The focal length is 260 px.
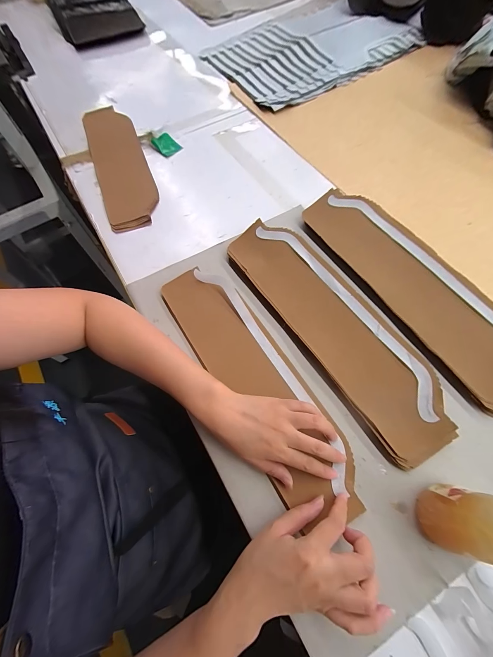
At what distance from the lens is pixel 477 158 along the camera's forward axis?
58.1 centimetres

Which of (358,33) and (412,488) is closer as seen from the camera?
(412,488)

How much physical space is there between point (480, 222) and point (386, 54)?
1.960 ft

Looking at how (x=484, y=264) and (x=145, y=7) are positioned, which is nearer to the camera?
(x=484, y=264)

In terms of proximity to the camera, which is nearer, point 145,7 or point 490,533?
point 490,533

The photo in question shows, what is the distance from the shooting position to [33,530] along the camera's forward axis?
179mm

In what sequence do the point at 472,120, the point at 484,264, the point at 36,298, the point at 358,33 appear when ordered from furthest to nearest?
the point at 358,33
the point at 472,120
the point at 484,264
the point at 36,298

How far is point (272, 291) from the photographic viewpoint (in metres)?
0.42

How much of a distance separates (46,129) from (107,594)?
90.6 centimetres

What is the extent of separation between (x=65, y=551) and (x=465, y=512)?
36.6cm

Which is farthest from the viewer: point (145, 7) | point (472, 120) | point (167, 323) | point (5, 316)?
point (145, 7)

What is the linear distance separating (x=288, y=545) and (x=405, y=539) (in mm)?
146

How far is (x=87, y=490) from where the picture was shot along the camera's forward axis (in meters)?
0.25

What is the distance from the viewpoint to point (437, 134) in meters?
0.62

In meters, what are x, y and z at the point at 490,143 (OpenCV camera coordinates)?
(0.510, -0.378, 0.598)

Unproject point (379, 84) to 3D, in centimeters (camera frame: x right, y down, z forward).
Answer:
(32.7, -59.6, 71.9)

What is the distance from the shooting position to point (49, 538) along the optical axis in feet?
0.63

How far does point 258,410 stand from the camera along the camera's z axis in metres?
0.31

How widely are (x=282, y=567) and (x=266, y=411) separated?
0.488ft

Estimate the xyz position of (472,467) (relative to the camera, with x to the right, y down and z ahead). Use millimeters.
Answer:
(274, 174, 306)

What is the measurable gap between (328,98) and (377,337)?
669 millimetres

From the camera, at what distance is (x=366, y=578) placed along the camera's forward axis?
0.727ft

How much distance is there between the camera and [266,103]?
2.265ft
